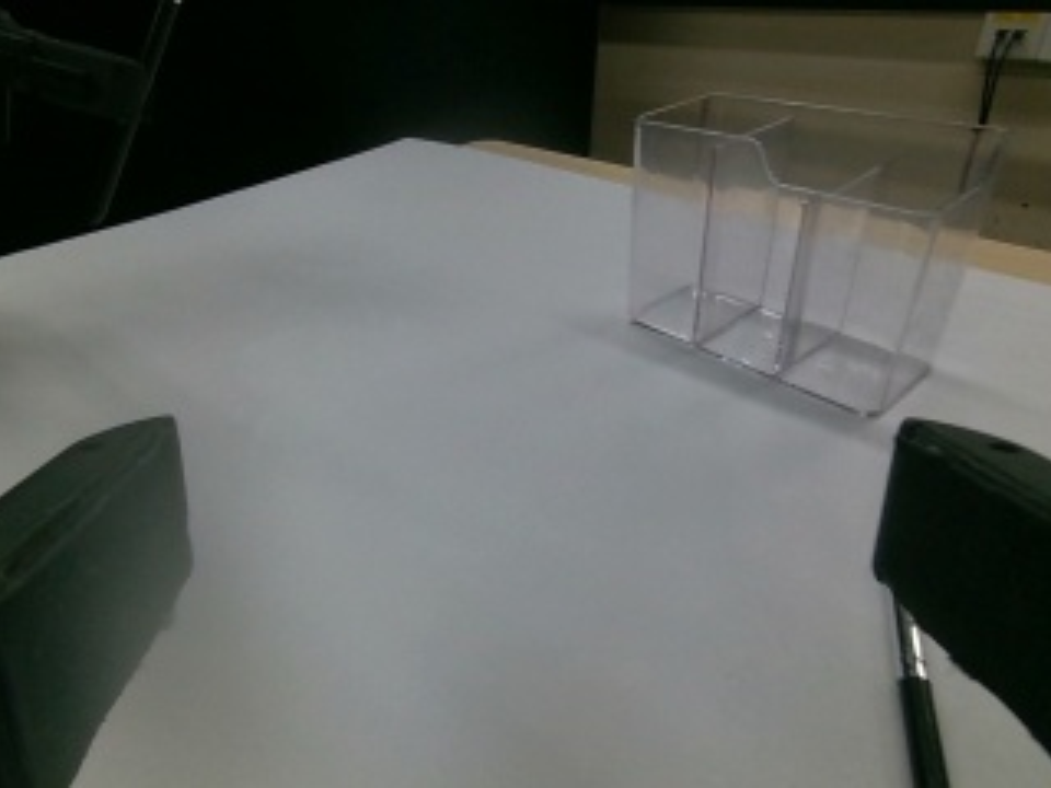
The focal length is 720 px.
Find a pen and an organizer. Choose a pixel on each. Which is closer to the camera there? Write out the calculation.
Pen: at (914, 681), depth ≈ 18.4 cm
Organizer: at (806, 205), depth ≈ 26.3 cm
Comparison: 18.4 < 26.3
Closer to the camera: pen
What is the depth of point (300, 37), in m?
1.002
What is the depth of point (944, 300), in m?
0.277
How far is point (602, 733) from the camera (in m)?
0.184
